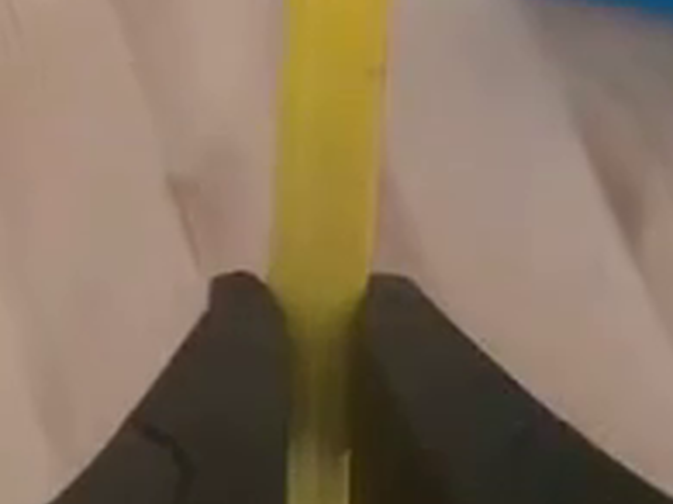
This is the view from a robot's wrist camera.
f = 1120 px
the spot at [640, 440] distance from viewpoint (mm) = 253
range to the spot at [94, 132] (mm) = 272
the spot at [377, 412] vs the spot at [191, 267] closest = spot at [377, 412]
the spot at [360, 5] distance to camera (mm) = 94
the spot at [633, 153] observed depth (mm) = 260
lens-to-spot at [505, 295] distance (mm) = 259
